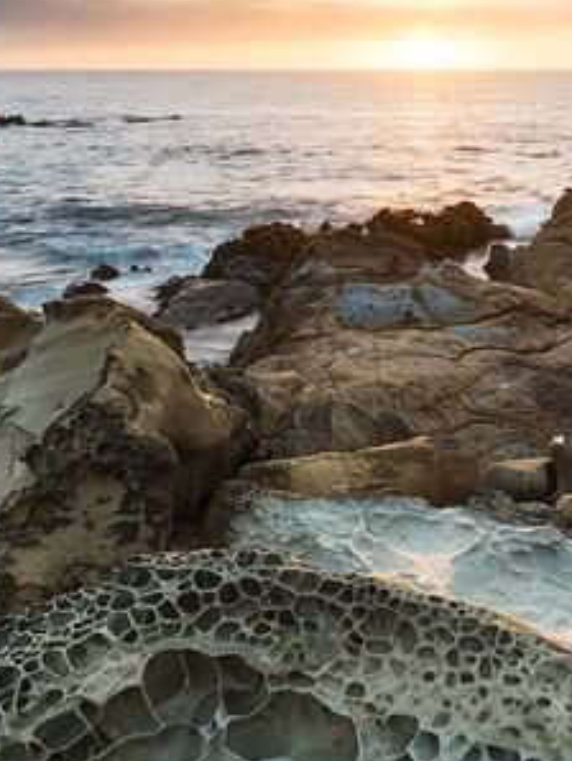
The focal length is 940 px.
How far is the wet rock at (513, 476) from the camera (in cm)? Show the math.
Edges: (479, 481), (556, 478)
Actual size ≈ 33.3 cm
Size in the image = √((556 − 479)² + (481 − 478)²) = 77 px
Depth = focal length × actual size / size in the image = 940 × 33.3 / 77 = 406.5 cm
